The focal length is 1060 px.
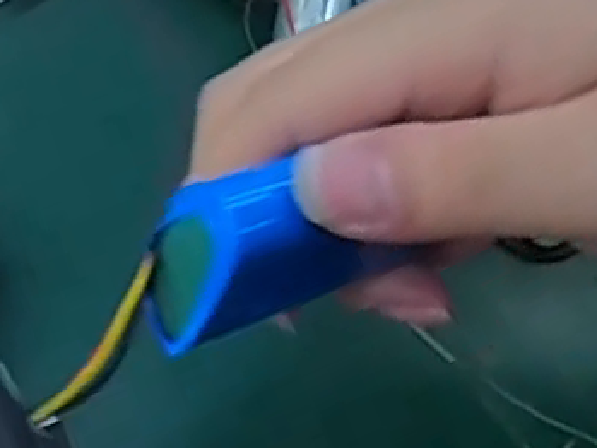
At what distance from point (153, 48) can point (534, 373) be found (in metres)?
0.19

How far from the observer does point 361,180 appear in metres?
0.19

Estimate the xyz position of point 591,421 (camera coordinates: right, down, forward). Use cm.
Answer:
(9.6, 6.5, 36.9)

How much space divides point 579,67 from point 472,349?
188mm

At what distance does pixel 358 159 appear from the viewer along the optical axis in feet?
0.62

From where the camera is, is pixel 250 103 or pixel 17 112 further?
pixel 17 112

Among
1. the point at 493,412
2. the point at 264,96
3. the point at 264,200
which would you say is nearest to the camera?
the point at 264,200

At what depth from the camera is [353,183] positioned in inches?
7.43

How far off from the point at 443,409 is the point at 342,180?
0.20 m

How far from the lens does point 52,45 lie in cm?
42.2

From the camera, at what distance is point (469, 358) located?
14.71 inches

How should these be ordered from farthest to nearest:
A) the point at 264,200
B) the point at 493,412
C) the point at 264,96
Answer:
the point at 493,412 > the point at 264,96 > the point at 264,200

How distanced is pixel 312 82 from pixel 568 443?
0.677 feet

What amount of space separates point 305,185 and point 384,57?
3.2 centimetres

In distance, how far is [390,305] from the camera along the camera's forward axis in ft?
0.79

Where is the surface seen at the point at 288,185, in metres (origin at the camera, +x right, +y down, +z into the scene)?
(-0.002, -0.007, 0.187)

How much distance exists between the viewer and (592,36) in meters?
0.20

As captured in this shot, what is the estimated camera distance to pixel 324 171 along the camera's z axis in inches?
7.40

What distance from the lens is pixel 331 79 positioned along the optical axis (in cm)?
20.3

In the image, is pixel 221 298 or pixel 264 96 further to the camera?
pixel 264 96

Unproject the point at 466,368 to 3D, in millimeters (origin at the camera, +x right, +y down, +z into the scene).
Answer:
(56, 49, 372)

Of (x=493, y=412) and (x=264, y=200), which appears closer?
(x=264, y=200)

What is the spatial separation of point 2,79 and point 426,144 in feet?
0.87
